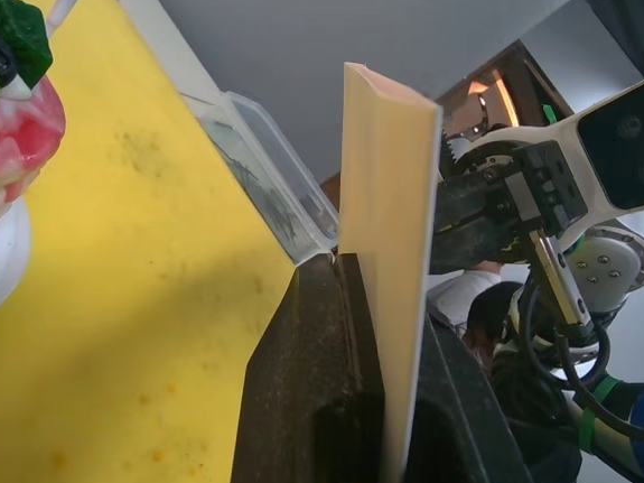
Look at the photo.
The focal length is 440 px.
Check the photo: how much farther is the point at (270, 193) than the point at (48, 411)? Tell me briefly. About 30.5 centimetres.
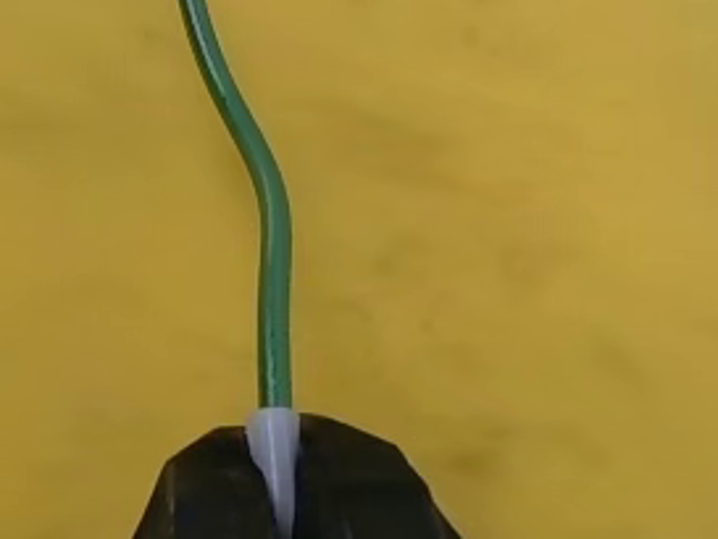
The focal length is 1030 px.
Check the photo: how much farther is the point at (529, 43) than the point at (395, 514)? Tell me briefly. About 7.6 centimetres.
